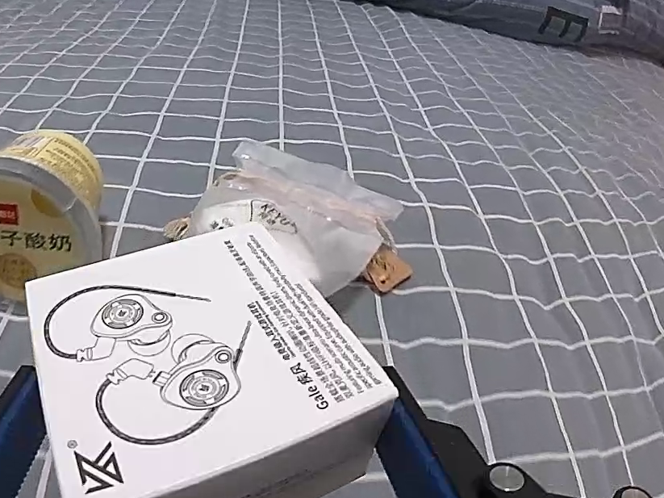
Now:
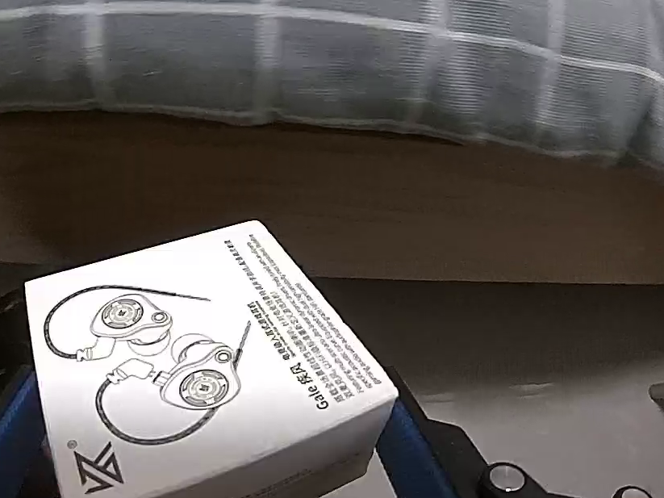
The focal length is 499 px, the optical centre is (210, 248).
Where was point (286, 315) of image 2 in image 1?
moved
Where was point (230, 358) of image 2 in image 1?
moved
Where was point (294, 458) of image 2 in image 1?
on the gripper
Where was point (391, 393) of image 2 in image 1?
on the gripper
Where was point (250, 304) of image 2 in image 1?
moved
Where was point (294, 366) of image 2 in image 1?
moved
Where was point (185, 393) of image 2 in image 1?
moved
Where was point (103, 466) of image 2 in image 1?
on the gripper
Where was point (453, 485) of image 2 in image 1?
on the gripper
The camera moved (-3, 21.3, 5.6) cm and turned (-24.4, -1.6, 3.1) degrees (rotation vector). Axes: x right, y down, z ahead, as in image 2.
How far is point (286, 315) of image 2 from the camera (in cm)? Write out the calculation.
In image 1: it moved, so can't triangulate
Depth by eye: about 11.0 cm
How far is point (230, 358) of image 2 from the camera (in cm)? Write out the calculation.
In image 1: it moved, so can't triangulate
Depth by eye: about 10.3 cm
